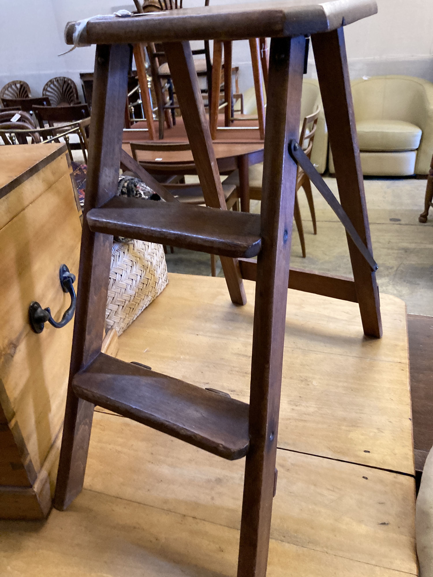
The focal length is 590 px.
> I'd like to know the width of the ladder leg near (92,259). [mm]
48 millimetres
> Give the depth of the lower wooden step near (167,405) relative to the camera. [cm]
96.4 centimetres
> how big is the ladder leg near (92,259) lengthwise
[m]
0.804 metres
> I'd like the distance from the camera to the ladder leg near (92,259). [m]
1.015 metres
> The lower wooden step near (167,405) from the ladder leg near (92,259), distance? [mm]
279 millimetres
